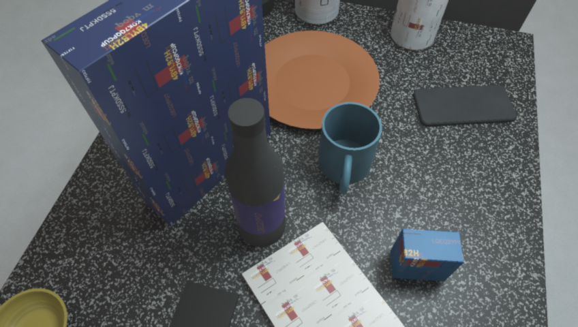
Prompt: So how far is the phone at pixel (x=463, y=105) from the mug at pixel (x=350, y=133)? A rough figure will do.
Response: The Euclidean distance from the phone at pixel (x=463, y=105) to the mug at pixel (x=350, y=133) measures 0.19 m.

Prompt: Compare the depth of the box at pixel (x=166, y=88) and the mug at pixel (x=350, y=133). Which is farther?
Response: Between the mug at pixel (x=350, y=133) and the box at pixel (x=166, y=88), the one that lies farther from the camera is the mug.

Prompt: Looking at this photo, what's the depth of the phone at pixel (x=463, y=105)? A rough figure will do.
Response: The distance between the lens and the phone at pixel (x=463, y=105) is 0.64 m.

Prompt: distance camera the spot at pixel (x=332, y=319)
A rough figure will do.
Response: The depth of the spot at pixel (x=332, y=319) is 0.48 m.

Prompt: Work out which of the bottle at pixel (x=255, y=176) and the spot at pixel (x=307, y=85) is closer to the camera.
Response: Weighing the bottle at pixel (x=255, y=176) against the spot at pixel (x=307, y=85) for camera distance, the nearer is the bottle at pixel (x=255, y=176).

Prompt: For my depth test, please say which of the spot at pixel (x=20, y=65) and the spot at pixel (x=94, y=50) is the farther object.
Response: Of the spot at pixel (x=20, y=65) and the spot at pixel (x=94, y=50), the camera is farther from the spot at pixel (x=20, y=65).

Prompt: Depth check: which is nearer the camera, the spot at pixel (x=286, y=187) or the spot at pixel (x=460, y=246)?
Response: Weighing the spot at pixel (x=286, y=187) against the spot at pixel (x=460, y=246) for camera distance, the nearer is the spot at pixel (x=460, y=246).

